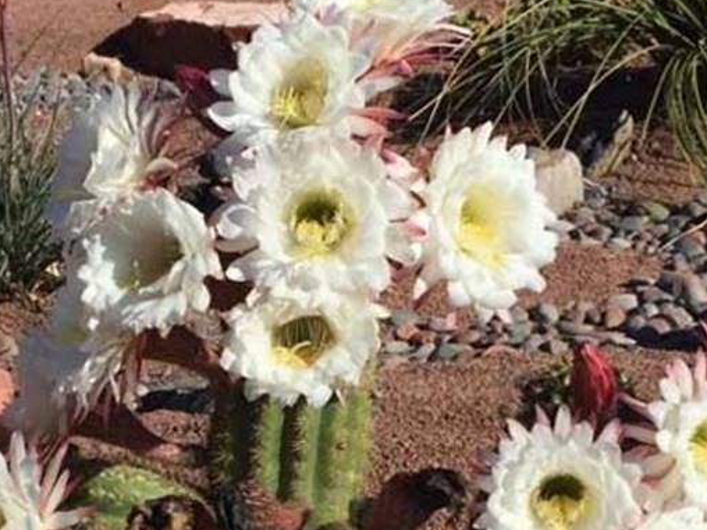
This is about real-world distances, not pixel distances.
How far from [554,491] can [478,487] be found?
103 millimetres

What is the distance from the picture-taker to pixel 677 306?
5984mm

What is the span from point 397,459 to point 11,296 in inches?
84.1

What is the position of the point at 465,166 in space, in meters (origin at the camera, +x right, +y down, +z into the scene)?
(0.13, -0.11, 2.22)

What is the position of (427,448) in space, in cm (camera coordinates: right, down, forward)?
(17, 42, 433)

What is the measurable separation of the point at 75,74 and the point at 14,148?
12.6 feet

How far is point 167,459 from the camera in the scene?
2.57m

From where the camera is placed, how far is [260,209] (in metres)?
2.12

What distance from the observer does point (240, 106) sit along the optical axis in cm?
219

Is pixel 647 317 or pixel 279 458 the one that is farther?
pixel 647 317

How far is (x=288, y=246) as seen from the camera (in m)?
2.13

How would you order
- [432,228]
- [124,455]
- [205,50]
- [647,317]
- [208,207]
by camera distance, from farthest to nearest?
[205,50], [647,317], [208,207], [124,455], [432,228]

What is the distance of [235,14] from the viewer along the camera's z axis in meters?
9.77

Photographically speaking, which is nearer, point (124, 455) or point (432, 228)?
point (432, 228)

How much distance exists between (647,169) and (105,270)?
5.20 metres

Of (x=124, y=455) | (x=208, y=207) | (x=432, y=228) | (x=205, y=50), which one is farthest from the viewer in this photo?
(x=205, y=50)

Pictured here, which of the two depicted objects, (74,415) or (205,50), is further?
(205,50)

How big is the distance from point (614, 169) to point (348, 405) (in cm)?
498

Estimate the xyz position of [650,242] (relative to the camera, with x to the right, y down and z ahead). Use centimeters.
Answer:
(102, -8, 662)

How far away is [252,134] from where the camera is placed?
7.14ft

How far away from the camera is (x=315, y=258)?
2124 millimetres

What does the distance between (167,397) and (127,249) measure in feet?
9.44

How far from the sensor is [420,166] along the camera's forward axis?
2.31 metres
